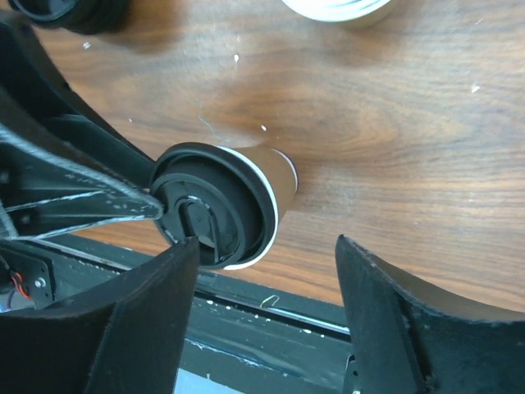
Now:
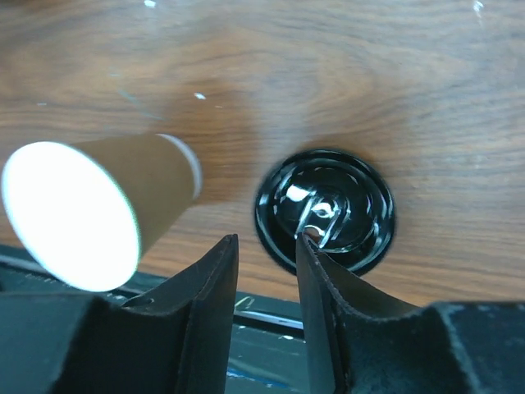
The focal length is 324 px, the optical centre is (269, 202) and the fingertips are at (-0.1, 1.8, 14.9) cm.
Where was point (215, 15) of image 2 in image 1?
[285, 71]
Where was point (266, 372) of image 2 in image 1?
[283, 362]
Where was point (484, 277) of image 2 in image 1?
[472, 287]
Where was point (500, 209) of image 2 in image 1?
[486, 234]
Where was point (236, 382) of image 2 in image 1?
[256, 370]
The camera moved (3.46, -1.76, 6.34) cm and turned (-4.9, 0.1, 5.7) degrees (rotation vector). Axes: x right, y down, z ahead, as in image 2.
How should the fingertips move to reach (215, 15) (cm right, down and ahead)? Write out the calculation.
In image 1: (285, 71)
Lens distortion: small
Corrected for the turn = (285, 71) rotated by (4.9, -0.1, -5.7) degrees = (270, 37)
Parallax in x = 270 - 215 = 55 px
Pixels from centre = 270 - 269 = 1 px
Depth = (focal length * move right - pixels from centre * move ahead) / parallax = (324 * 3.46 - 1 * 6.34) / 55 = (1121.04 - 6.34) / 55 = 1114.7 / 55 = 20.3 cm
Right of the camera = (x - centre x) * depth / focal length = (215 - 269) * 20.3 / 324 = -3.4 cm
Down from the camera = (y - centre y) * depth / focal length = (15 - 202) * 20.3 / 324 = -11.7 cm
From the fingertips = (right, down, depth) - fingertips = (-3.4, -11.7, 20.3) - (-0.1, 1.8, 14.9) = (-3.3, -13.5, 5.4) cm
Between the fingers? no
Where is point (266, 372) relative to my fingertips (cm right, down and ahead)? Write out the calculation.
In image 1: (283, 362)
Lens distortion: small
Corrected for the turn = (283, 362) rotated by (4.9, -0.1, -5.7) degrees = (296, 327)
Parallax in y = 327 - 372 = -45 px
Pixels from centre = 327 - 202 = 125 px
Depth = (focal length * move down - pixels from centre * move ahead) / parallax = (324 * (-1.76) - 125 * 6.34) / (-45) = (-570.24 - 792.5) / (-45) = -1362.74 / (-45) = 30.3 cm
Right of the camera ~ -0.3 cm
Down from the camera ~ 16.1 cm
From the fingertips = (right, down, depth) - fingertips = (-0.3, 16.1, 30.3) - (-0.1, 1.8, 14.9) = (-0.2, 14.3, 15.4) cm
Between the fingers? no
